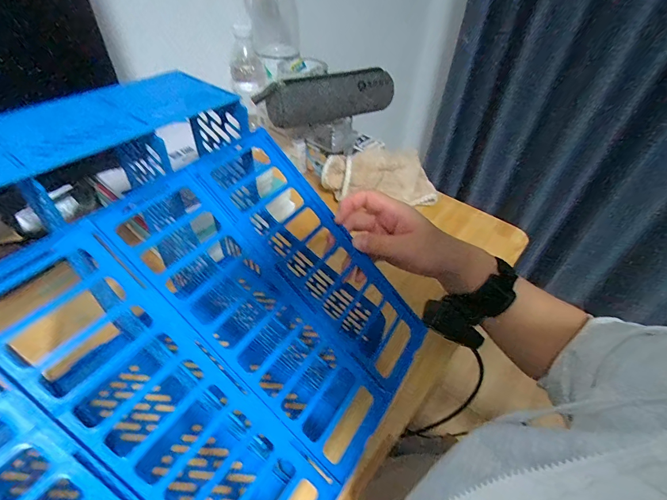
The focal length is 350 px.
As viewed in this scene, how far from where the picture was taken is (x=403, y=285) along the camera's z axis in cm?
41.3

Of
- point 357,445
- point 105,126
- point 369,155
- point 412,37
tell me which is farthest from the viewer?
point 412,37

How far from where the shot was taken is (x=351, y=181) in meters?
0.571

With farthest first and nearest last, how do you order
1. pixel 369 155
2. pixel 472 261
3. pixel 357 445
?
pixel 369 155
pixel 472 261
pixel 357 445

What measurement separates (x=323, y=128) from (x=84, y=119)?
14.34 inches

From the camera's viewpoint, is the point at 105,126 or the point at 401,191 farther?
the point at 401,191

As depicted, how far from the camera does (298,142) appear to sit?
0.627 m

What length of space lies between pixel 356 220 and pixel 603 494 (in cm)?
25.1

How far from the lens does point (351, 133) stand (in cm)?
63.8

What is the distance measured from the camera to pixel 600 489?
0.509 ft

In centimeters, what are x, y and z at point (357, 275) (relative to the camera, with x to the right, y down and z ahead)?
(2.3, 2.4, 33.5)

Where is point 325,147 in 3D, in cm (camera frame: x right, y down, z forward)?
(-1.3, -17.5, 59.2)

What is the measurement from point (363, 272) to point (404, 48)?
1305 millimetres

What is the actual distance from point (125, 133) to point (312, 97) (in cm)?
33.5

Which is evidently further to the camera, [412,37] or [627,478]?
[412,37]

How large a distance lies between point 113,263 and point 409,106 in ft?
5.361

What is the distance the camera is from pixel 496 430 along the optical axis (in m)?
0.262

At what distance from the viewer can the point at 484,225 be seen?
0.577 m

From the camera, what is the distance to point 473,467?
0.813ft

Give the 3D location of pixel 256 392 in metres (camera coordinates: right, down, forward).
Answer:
(-0.053, 0.099, 0.243)

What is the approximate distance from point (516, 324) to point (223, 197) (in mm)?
320

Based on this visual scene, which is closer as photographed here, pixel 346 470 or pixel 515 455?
pixel 515 455

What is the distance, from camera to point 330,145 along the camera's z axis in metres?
0.588
